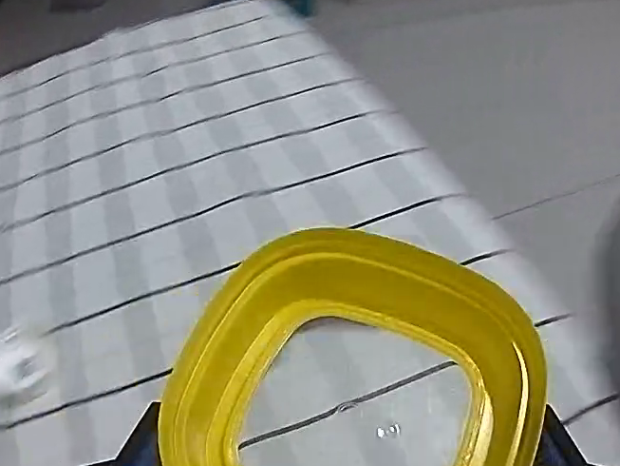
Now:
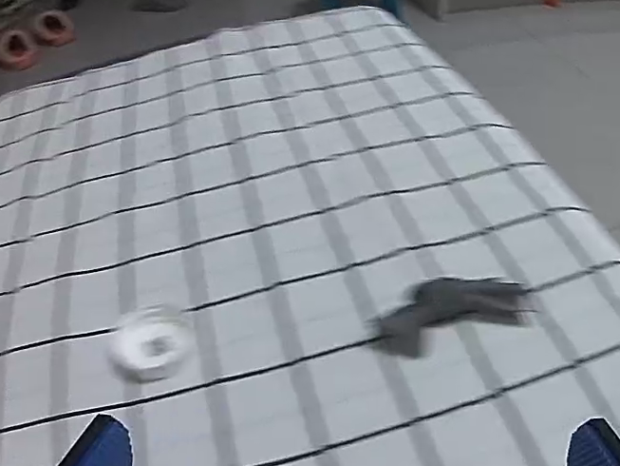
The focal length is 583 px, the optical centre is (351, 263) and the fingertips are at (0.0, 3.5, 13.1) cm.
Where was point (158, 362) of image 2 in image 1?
[24, 385]
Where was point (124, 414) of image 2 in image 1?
out of view
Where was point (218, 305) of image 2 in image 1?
[84, 322]
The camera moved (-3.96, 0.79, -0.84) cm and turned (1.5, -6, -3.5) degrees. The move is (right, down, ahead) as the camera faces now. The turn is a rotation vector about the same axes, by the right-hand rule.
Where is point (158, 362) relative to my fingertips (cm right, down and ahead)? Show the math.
In image 1: (24, 385)
Lens distortion: too large to triangulate
Estimated depth ~ 25.7 cm
Right of the camera ~ -8.9 cm
Down from the camera ~ 4.6 cm
Offset = (right, down, depth) - fingertips = (-8.9, 4.6, 25.7) - (0.0, 3.5, 13.1) = (-8.9, 1.1, 12.6) cm
Between the fingers? no
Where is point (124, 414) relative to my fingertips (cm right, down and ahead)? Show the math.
In image 1: out of view, so can't triangulate
Estimated depth ~ 24.2 cm
Right of the camera ~ -10.2 cm
Down from the camera ~ 6.8 cm
Offset = (right, down, depth) - fingertips = (-10.2, 6.8, 24.2) - (0.0, 3.5, 13.1) = (-10.2, 3.3, 11.1) cm
Between the fingers? no
